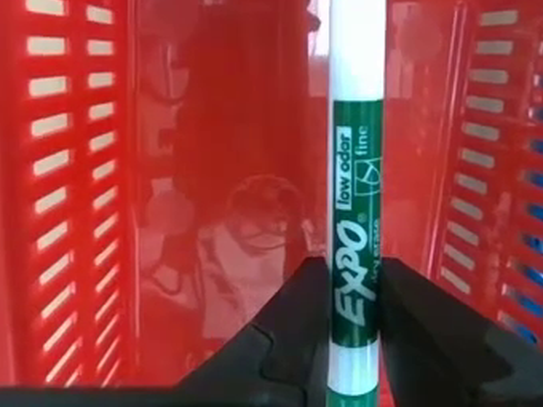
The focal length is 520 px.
depth at the spot at pixel (479, 112): 13.7 cm
true distance the spot at pixel (16, 366) to the red basket seen at (79, 136): 4.4 cm
closer one (the green marker seen at (352, 184), the spot at pixel (106, 27)): The green marker seen at (352, 184)
the red basket seen at (79, 136) z distance from camera: 10.6 cm
